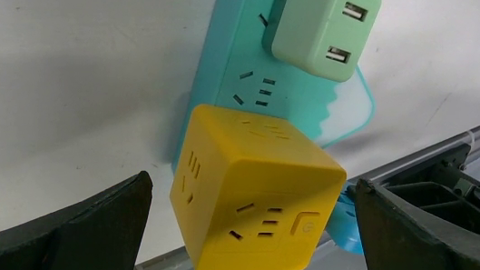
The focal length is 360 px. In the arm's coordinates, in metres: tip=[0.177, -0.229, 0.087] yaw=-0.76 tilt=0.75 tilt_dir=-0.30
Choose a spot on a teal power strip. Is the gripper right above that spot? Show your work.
Teal power strip: at (238, 76)
Where the gripper would land: (252, 184)
Gap right in the image ≈ 0.028 m, after correcting for the viewing angle (in raw pixels, the point is left of the landing spot)
Gap up in the image ≈ 0.026 m
Image right, in the arm's axes = (cos(yaw), sin(yaw)) = (cos(-0.76), sin(-0.76)) = (0.725, -0.689)
Image up, in the arm's axes = (-sin(yaw), cos(yaw)) = (0.689, 0.725)
Move = gap right × image right + gap up × image up = 0.028 × (0.725, -0.689) + 0.026 × (0.689, 0.725) = (0.038, 0.000) m
Target = tip + move = (0.177, -0.229) + (0.038, 0.000) = (0.215, -0.229) m
Distance to move = √(0.038² + 0.000²) = 0.038 m
Lined up (within 0.02 m)? 0.038 ≥ 0.02, so no
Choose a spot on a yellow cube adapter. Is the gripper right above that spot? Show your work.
Yellow cube adapter: at (256, 189)
Where the gripper would land: (252, 184)
Gap right in the image ≈ -0.002 m
Gap up in the image ≈ 0.002 m
Image right, in the arm's axes = (cos(yaw), sin(yaw)) = (cos(-0.76), sin(-0.76)) = (0.725, -0.689)
Image up, in the arm's axes = (-sin(yaw), cos(yaw)) = (0.689, 0.725)
Move = gap right × image right + gap up × image up = -0.002 × (0.725, -0.689) + 0.002 × (0.689, 0.725) = (0.000, 0.003) m
Target = tip + move = (0.177, -0.229) + (0.000, 0.003) = (0.177, -0.226) m
Distance to move = √(0.000² + 0.003²) = 0.003 m
Lined up (within 0.02 m)? 0.003 < 0.02, so yes
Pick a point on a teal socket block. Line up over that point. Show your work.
Teal socket block: at (325, 12)
Where the gripper would land: (252, 184)
Gap right in the image ≈ 0.038 m
Gap up in the image ≈ 0.064 m
Image right, in the arm's axes = (cos(yaw), sin(yaw)) = (cos(-0.76), sin(-0.76)) = (0.725, -0.689)
Image up, in the arm's axes = (-sin(yaw), cos(yaw)) = (0.689, 0.725)
Move = gap right × image right + gap up × image up = 0.038 × (0.725, -0.689) + 0.064 × (0.689, 0.725) = (0.072, 0.020) m
Target = tip + move = (0.177, -0.229) + (0.072, 0.020) = (0.249, -0.209) m
Distance to move = √(0.072² + 0.020²) = 0.075 m
Lined up before moving (within 0.02 m)? 0.075 ≥ 0.02, so no
